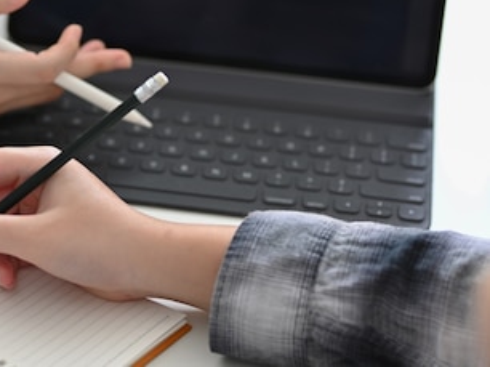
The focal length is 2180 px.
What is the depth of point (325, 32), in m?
1.37
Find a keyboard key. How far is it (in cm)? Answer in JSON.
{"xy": [183, 186], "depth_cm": 130.5}
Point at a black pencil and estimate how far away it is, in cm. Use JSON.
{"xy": [61, 159], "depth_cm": 120.1}
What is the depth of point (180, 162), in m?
1.32
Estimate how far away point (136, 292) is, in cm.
118.4
